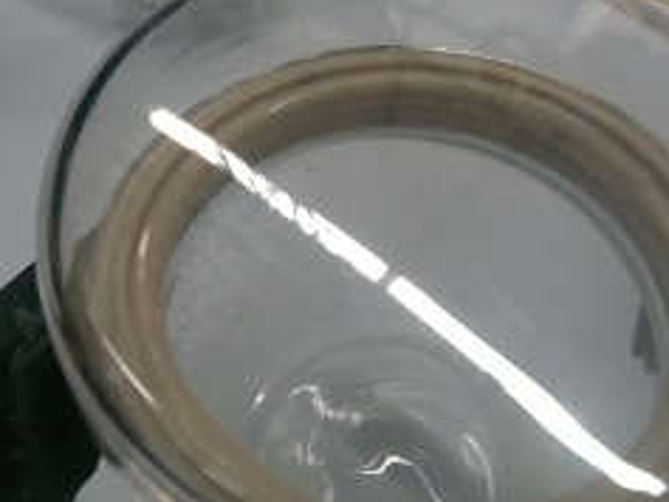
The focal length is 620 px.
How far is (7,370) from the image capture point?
0.216 ft

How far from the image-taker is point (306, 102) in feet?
0.41

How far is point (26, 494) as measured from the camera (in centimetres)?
7.0

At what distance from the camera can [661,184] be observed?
0.10 meters

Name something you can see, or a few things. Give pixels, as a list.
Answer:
- clear glass jar (436, 260)

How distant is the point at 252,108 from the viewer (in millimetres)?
118

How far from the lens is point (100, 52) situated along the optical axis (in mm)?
314
